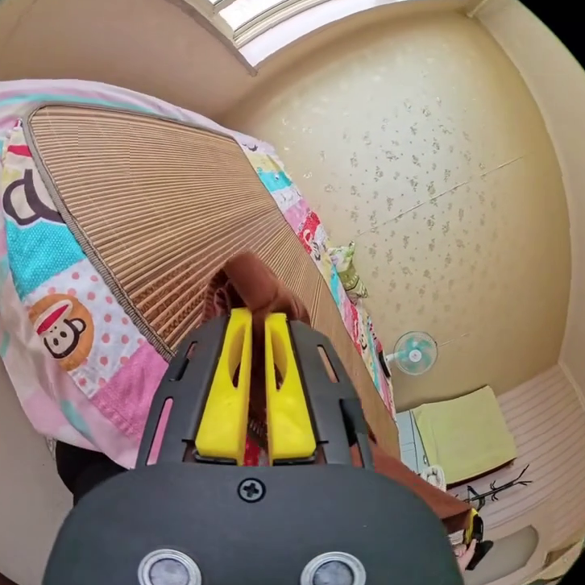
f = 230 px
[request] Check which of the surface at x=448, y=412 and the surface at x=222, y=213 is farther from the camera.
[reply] The surface at x=448, y=412
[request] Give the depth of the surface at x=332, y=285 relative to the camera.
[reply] 1.36m
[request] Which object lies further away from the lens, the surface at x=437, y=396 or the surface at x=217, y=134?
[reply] The surface at x=437, y=396
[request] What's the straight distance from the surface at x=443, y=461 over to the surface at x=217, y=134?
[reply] 3.34m
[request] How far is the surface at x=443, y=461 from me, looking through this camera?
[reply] 1.78m
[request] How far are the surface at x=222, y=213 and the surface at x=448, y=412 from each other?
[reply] 3.26m
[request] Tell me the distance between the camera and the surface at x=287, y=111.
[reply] 1.52m
